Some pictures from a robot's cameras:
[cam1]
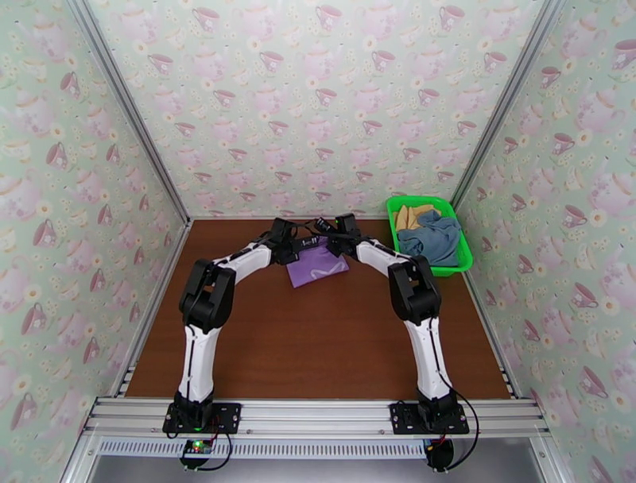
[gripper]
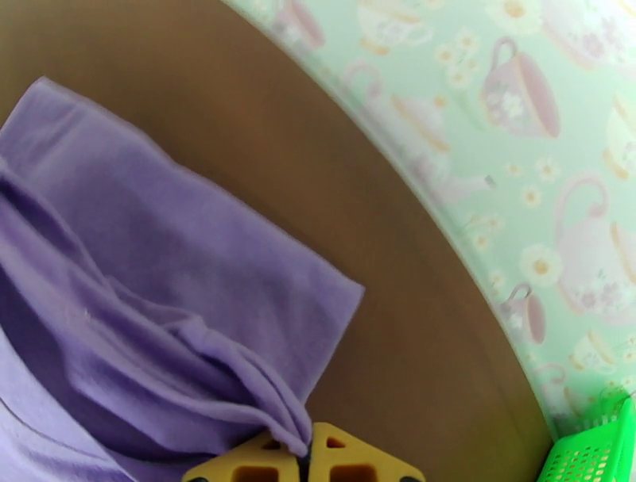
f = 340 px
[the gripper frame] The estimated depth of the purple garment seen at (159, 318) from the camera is 11 cm.
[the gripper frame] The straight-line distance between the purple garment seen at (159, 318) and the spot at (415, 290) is 14 cm.
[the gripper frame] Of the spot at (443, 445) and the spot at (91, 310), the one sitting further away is the spot at (443, 445).
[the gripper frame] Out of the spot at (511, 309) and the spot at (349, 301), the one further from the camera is the spot at (511, 309).
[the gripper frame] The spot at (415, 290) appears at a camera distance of 19 cm.
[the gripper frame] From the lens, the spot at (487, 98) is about 17 cm away.
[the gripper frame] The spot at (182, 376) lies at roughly 10 cm from the camera.
